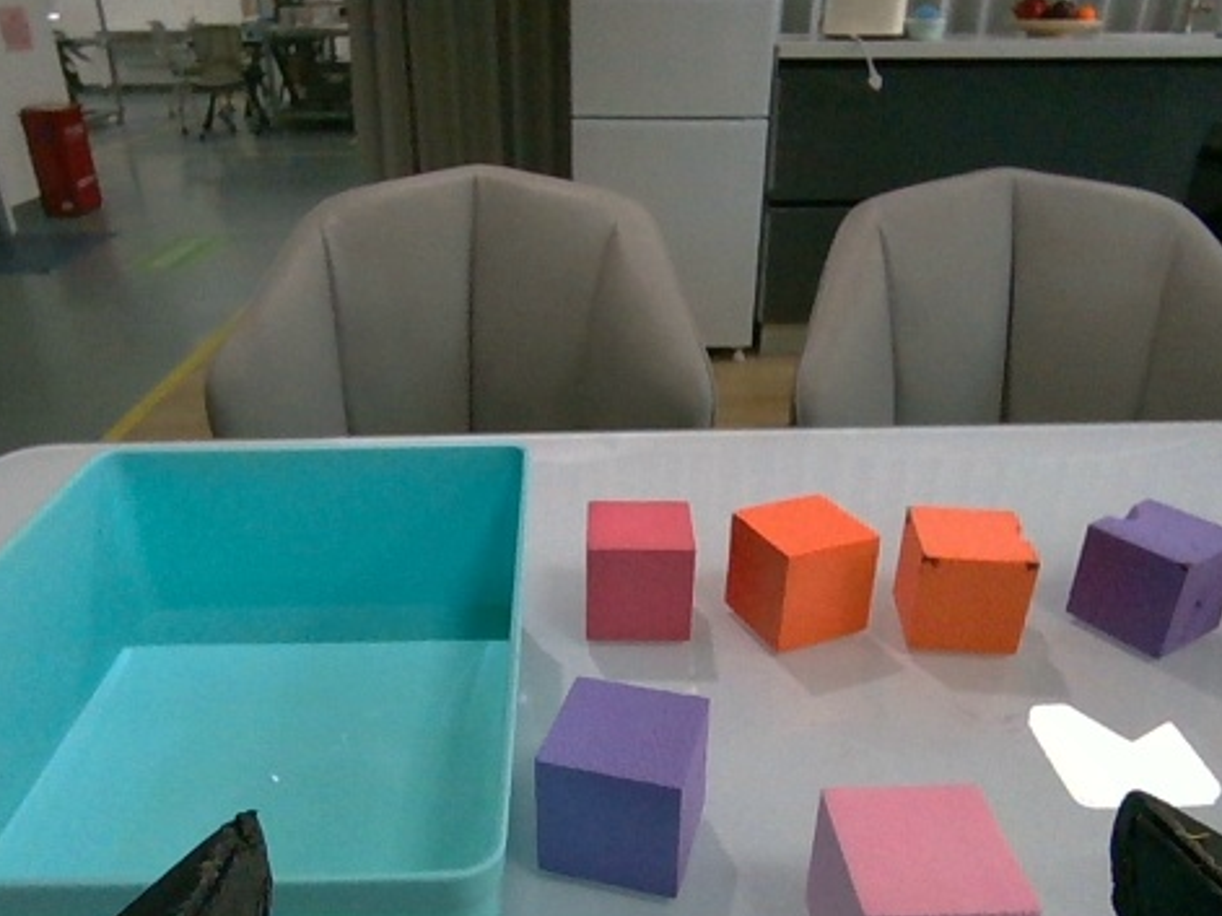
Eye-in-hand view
- Someone facing the camera is told to glance toward the purple cube at (1158, 569). With 12 o'clock straight ahead, should they glance nearer 3 o'clock or 9 o'clock?
= 9 o'clock
- If the pink cube at (639, 543) were shoved sideways into the block at (922, 906), which side of the pink cube at (639, 543) would take the hit, right or left, as the camera sees it?
= right
- If a person has spotted the pink cube at (639, 543), is looking leftward in the picture the right advice for finding the block at (922, 906)?
= no
- Suppose the image is mirrored top-to-bottom; is the purple cube at (1158, 569) then positioned lower in it than the block at (922, 906)?
= yes
